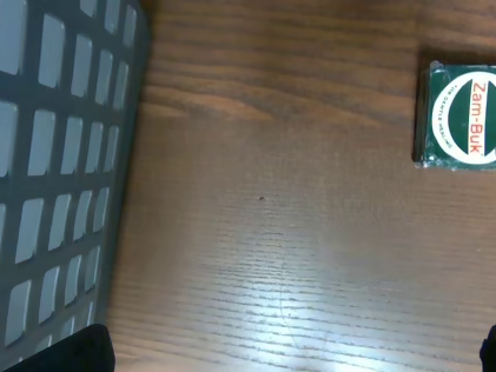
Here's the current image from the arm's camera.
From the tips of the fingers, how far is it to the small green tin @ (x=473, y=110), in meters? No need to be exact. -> 0.20 m
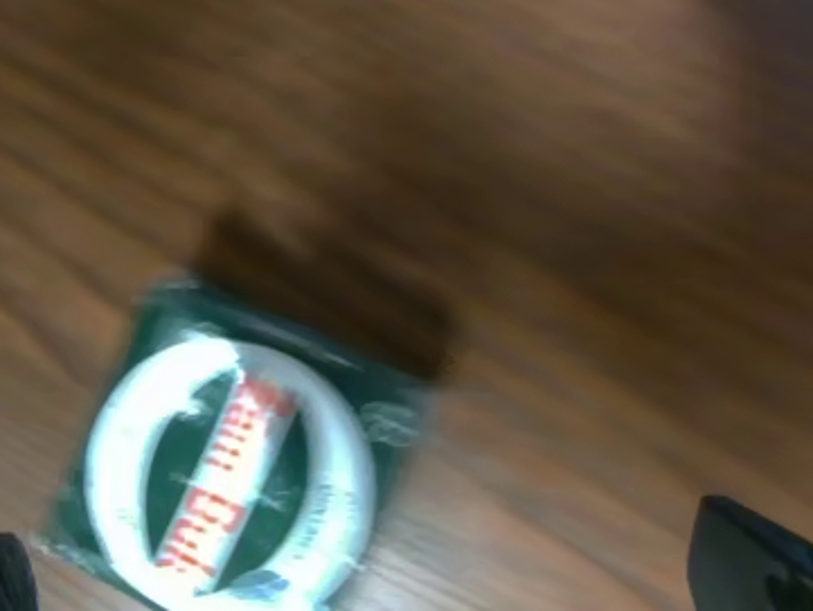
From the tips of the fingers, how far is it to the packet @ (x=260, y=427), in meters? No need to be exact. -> 0.05 m
